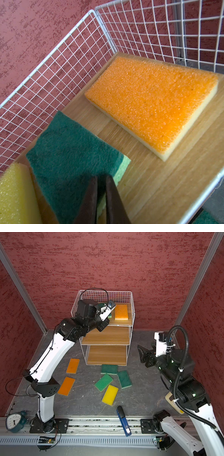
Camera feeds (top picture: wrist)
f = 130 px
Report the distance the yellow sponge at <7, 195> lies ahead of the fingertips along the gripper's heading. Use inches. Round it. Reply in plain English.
The approach depth from the fingertips to the yellow sponge at <7, 195> is about 1 in.

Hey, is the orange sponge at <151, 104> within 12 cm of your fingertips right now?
Yes.

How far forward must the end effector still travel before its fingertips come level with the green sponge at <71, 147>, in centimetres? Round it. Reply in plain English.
The along-axis distance from the fingertips to the green sponge at <71, 147> works out to 4 cm.

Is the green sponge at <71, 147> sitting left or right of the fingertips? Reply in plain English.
Relative to the end effector, the green sponge at <71, 147> falls on the left.

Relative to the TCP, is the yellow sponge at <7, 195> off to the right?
No.

